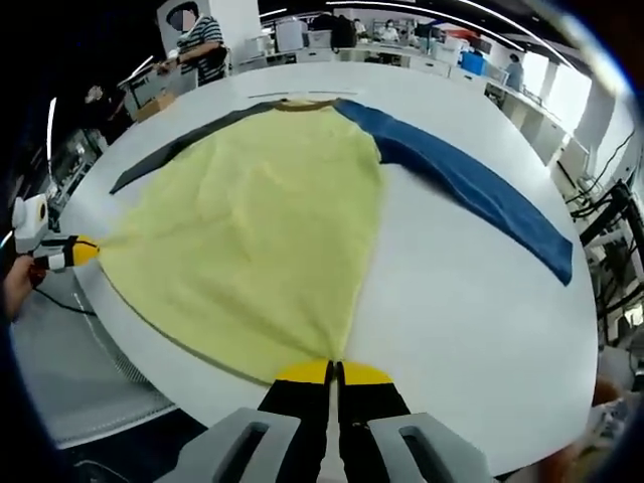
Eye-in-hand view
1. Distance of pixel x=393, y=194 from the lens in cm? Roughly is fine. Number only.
18
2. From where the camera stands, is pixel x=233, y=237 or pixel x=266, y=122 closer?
pixel x=233, y=237
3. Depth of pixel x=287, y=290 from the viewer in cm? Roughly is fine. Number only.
14
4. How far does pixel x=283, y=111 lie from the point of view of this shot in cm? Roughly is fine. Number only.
31
